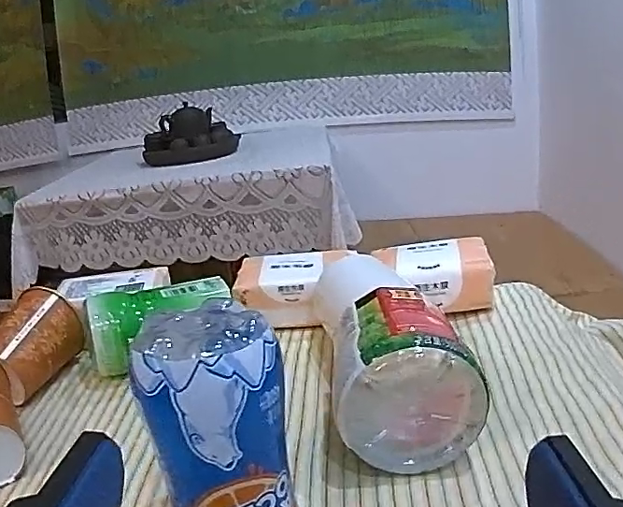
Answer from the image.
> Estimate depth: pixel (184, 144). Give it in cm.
134.7 centimetres from the camera.
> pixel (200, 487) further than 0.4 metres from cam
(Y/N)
N
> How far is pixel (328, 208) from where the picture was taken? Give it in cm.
Its depth is about 115.9 centimetres.
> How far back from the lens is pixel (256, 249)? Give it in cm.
Somewhere near 119.7 centimetres.
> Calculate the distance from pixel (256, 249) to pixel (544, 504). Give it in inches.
Just about 43.8 inches.
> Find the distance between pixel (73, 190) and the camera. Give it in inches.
Roughly 47.9 inches.
